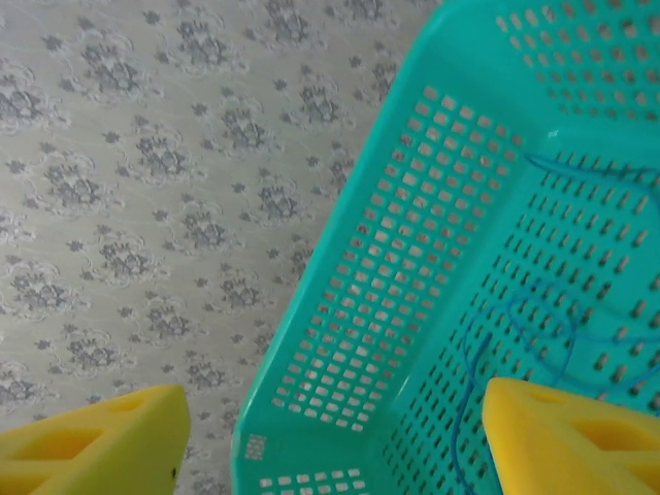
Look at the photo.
Point (x=565, y=273) is how far from the camera (millimeters)?
Answer: about 225 mm
How far apart, point to point, are point (x=548, y=139) and point (x=71, y=191) (millimeters)?
Answer: about 412 mm
Which of point (x=376, y=321) and point (x=71, y=191) is at the front, depth-wise?
Answer: point (x=376, y=321)
Of point (x=286, y=184) and point (x=139, y=97), which has the smaller depth?
Answer: point (x=139, y=97)
How far back from the lens is point (x=548, y=139) (millimeters)?
Answer: about 260 mm
How far does the camera sit from point (x=348, y=363) (millimeters)?
Answer: about 301 mm
